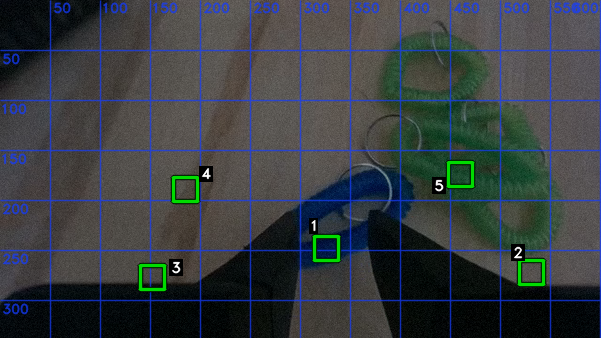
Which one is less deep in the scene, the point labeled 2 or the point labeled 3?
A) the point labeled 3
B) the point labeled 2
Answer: A
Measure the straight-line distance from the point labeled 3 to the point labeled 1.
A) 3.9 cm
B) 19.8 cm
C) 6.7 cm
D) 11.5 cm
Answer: C
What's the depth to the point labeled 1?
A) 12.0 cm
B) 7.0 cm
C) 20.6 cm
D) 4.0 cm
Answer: A
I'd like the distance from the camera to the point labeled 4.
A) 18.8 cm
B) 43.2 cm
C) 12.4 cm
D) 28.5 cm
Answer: C
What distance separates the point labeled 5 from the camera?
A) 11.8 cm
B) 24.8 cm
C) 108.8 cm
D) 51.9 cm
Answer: A
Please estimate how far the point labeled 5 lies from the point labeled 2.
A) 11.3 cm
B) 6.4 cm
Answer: B
